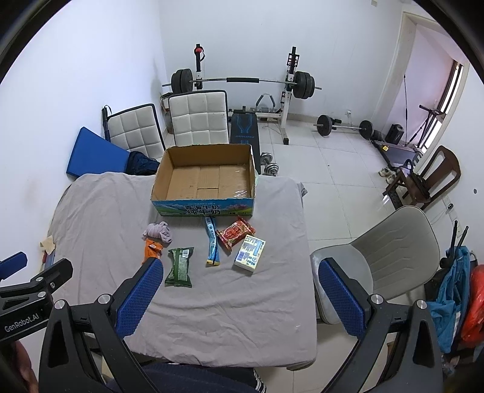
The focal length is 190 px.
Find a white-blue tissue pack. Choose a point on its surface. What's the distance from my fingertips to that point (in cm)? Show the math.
Where the fingertips would meet: at (242, 256), depth ~ 12.9 cm
White-blue tissue pack: at (250, 253), depth ~ 51.5 cm
Forward = object depth - fingertip depth = 51.5 - 12.9 = 38.6 cm
Right of the fingertips ~ 2.6 cm
Down from the fingertips ~ 10.1 cm
Straight-line distance = sqrt(forward**2 + right**2 + down**2) = sqrt(38.6**2 + 2.6**2 + 10.1**2) = 40.0 cm
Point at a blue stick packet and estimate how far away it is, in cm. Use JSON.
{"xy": [212, 241], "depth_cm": 55.9}
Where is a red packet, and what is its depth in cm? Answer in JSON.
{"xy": [236, 233], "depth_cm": 56.8}
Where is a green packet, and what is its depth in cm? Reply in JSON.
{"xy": [180, 267], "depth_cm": 48.9}
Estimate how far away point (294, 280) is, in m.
0.511
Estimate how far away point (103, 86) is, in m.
0.810
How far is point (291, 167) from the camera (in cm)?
178.2
